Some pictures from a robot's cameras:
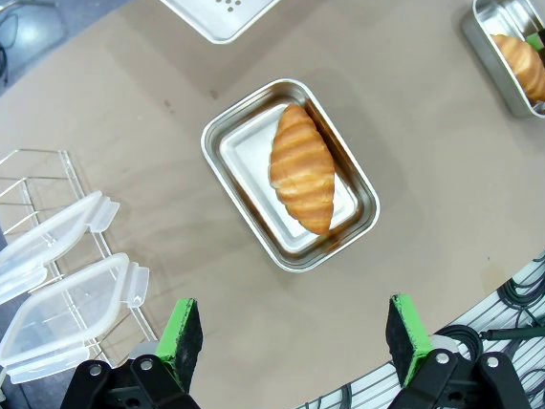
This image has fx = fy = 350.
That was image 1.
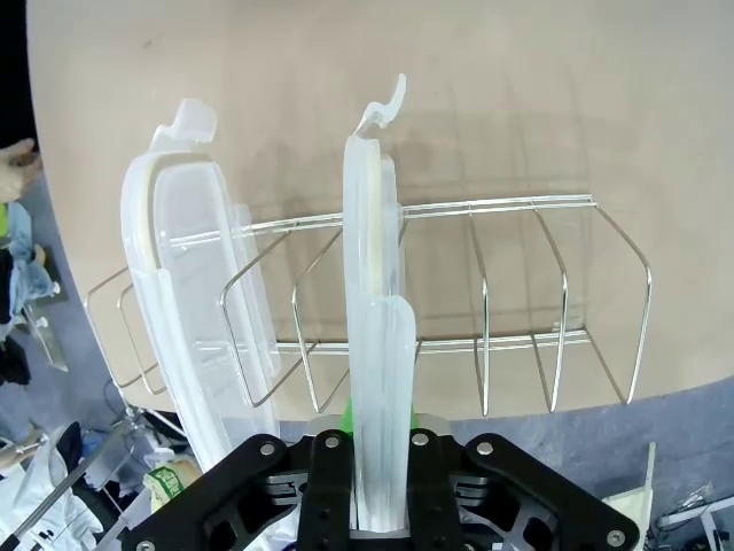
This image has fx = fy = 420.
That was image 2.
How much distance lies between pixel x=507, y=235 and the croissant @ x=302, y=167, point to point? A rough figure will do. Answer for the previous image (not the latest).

That's roughly 31 centimetres.

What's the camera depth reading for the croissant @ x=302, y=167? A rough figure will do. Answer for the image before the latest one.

I'd say 36 centimetres.

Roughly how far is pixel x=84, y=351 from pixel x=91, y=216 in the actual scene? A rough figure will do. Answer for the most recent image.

It's about 195 centimetres.

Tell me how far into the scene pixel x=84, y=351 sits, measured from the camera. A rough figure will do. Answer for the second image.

178 centimetres or so.

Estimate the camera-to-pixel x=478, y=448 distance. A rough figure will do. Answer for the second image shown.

I'd estimate 10 centimetres.

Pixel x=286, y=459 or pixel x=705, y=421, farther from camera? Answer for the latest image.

Pixel x=705, y=421 is further.

